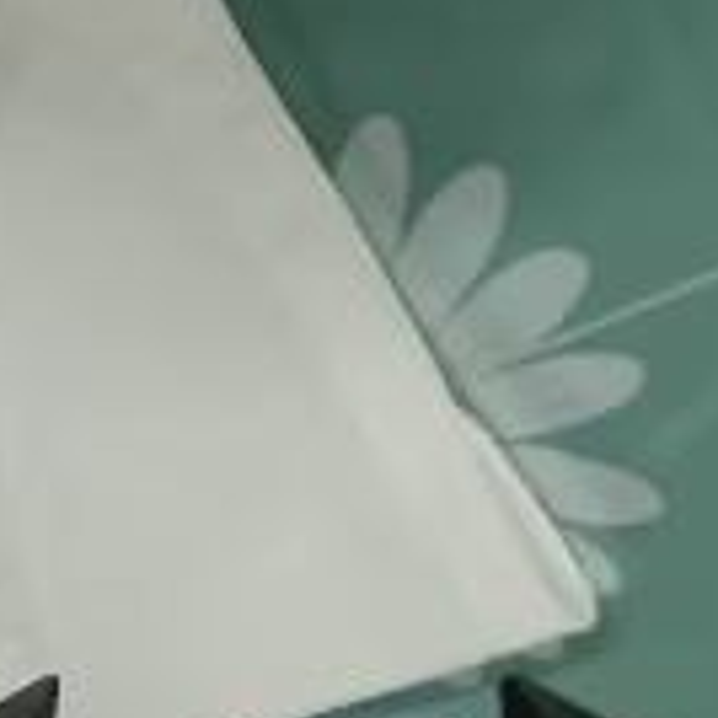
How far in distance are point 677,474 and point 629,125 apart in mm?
63

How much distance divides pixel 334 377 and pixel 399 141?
46 millimetres

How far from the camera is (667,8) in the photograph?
0.644 ft

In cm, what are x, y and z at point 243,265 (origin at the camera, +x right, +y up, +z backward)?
(-2.2, 1.8, -23.6)

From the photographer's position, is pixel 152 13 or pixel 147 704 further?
pixel 147 704

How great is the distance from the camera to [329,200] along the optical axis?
22.4 centimetres

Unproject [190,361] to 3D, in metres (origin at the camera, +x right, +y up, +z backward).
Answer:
(-0.034, 0.000, -0.248)

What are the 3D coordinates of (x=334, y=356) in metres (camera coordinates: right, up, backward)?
(-0.005, 0.000, -0.235)

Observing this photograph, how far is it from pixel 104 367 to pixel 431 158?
0.085 meters

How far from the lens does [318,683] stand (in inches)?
10.58

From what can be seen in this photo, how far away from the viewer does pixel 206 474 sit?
10.15 inches

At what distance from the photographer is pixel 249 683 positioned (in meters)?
0.276

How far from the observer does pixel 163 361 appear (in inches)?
9.86

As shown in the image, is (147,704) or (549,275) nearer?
(549,275)

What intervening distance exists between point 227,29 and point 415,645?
0.127m

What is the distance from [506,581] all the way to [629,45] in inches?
4.03

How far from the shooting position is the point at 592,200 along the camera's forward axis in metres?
0.211

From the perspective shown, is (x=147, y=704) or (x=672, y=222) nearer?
(x=672, y=222)

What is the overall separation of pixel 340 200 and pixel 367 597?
0.084m

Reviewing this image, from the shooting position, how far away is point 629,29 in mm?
199

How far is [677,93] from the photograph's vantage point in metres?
0.200
